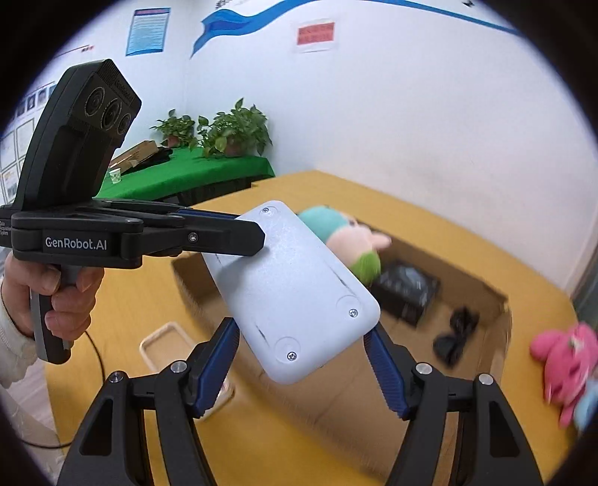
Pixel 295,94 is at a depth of 974 mm.
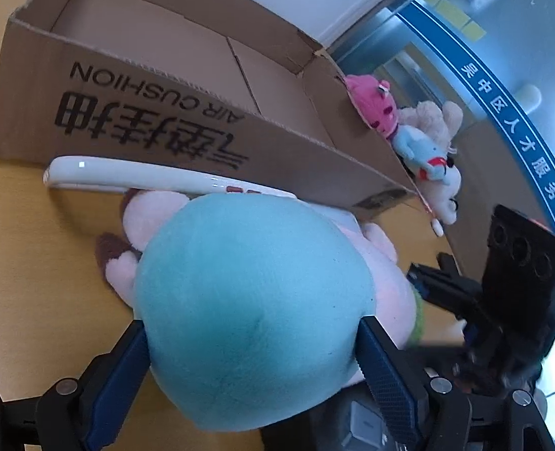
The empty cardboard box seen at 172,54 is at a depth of 301 mm.
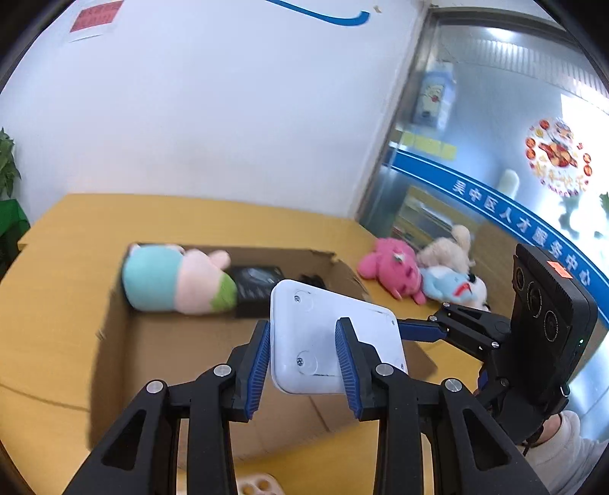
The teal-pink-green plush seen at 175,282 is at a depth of 298 mm.
